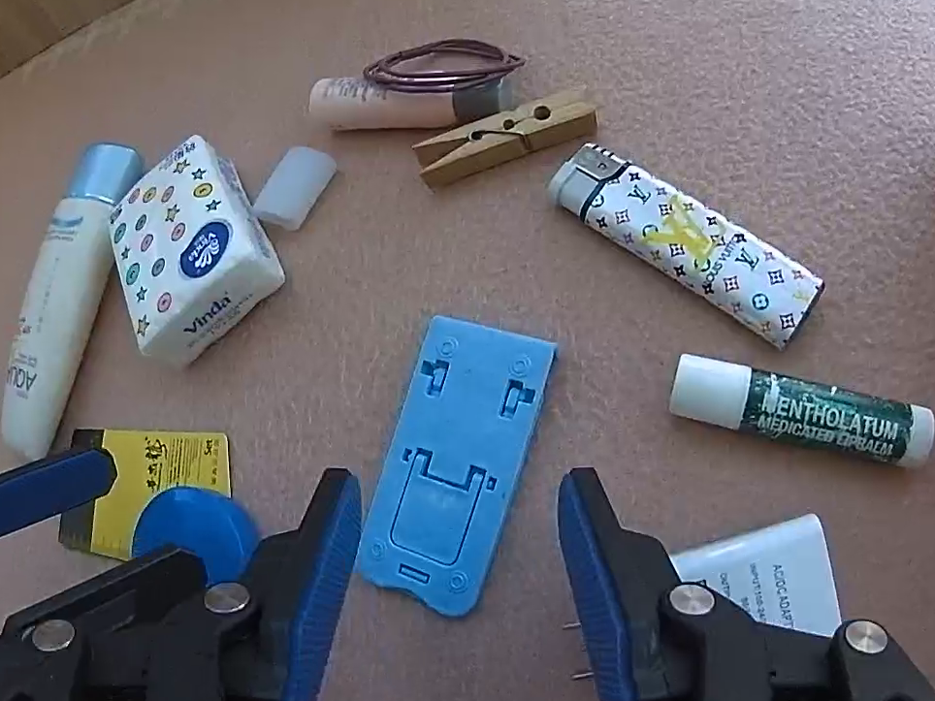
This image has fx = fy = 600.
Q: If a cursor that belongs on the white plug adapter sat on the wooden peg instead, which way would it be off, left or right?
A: left
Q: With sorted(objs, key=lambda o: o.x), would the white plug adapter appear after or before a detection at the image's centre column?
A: after
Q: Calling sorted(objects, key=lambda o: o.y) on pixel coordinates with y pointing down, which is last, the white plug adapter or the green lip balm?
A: the white plug adapter
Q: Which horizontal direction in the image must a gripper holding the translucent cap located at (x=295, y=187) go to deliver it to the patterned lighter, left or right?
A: right
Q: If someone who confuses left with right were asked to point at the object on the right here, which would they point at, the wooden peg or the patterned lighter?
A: the wooden peg
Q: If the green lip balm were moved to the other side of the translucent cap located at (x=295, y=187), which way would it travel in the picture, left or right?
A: left
